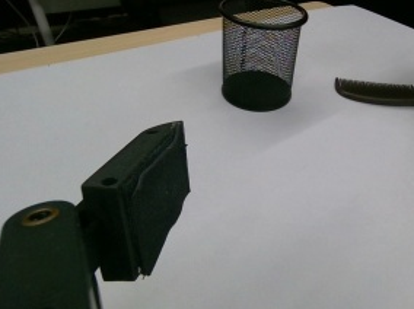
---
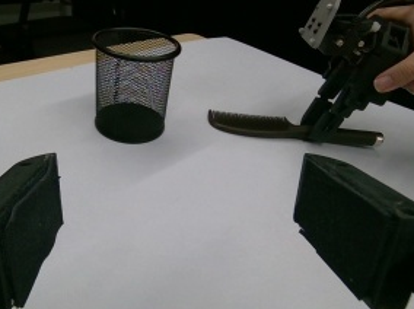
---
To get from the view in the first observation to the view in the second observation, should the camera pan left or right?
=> Right.
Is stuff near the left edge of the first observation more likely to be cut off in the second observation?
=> Yes.
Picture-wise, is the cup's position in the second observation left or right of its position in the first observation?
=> Left.
